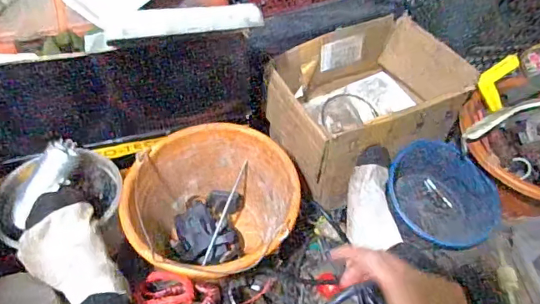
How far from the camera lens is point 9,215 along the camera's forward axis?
0.66m

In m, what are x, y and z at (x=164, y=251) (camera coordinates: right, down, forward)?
(-0.162, 0.153, 0.721)

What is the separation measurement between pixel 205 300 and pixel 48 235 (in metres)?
0.23

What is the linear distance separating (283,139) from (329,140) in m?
0.13

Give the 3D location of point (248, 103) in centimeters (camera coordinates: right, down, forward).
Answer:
(-3.6, -8.1, 79.5)

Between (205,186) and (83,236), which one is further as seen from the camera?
(205,186)

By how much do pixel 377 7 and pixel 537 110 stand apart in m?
0.32

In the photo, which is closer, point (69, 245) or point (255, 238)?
point (69, 245)

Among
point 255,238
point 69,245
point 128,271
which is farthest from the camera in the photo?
point 255,238

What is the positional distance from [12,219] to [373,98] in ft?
2.16

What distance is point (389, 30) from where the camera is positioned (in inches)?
34.41

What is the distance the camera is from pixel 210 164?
0.79 metres

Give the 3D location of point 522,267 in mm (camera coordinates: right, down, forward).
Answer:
(425, 195, 790)

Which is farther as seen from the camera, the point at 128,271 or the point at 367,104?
the point at 367,104

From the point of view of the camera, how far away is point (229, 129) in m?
0.75

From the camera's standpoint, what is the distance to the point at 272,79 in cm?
77.7

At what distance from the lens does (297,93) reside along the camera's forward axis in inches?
32.91

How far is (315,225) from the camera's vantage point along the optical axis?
0.79 metres

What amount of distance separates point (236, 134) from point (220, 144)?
0.03m

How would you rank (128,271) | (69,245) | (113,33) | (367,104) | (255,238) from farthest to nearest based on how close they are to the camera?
(367,104) > (255,238) > (128,271) > (69,245) > (113,33)

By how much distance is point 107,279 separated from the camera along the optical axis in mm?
615

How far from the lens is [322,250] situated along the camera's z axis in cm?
79.3

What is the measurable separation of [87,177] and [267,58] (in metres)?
0.34
